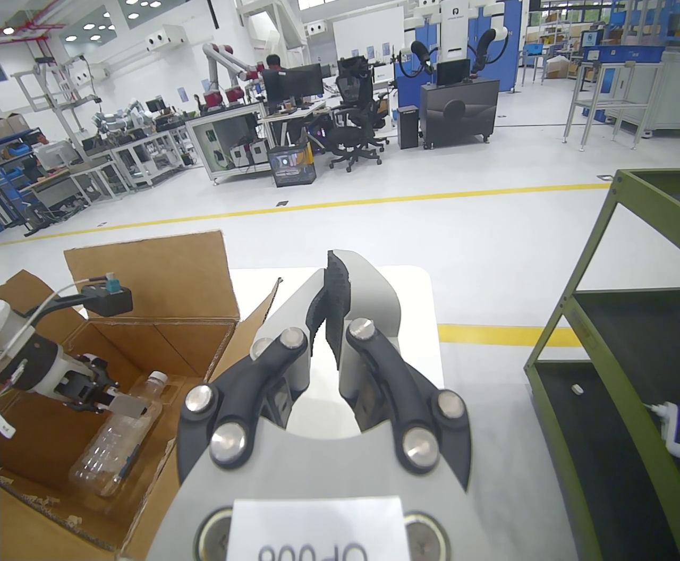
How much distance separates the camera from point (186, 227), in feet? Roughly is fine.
9 ft

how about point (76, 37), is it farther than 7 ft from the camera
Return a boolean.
true

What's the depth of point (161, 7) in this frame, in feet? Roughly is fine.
15 ft

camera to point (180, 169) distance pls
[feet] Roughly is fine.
17 ft

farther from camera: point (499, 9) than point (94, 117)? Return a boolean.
false

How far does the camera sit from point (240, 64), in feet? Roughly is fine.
11 ft

